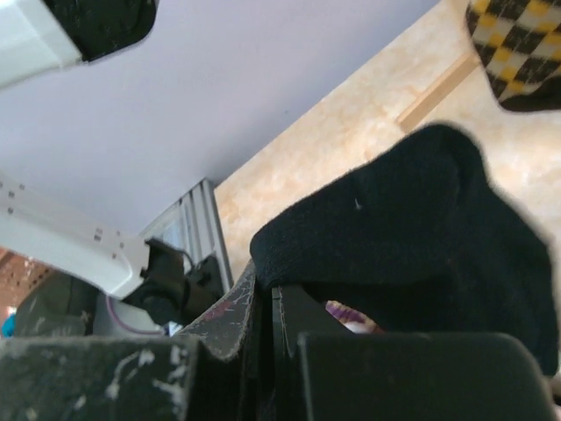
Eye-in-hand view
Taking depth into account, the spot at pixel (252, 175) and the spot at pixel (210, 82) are 7.0 inches apart.
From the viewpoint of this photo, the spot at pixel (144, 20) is 9.8 inches away.
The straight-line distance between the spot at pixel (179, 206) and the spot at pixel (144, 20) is 22.1 inches.
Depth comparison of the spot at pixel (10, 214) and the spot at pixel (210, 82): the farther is the spot at pixel (210, 82).
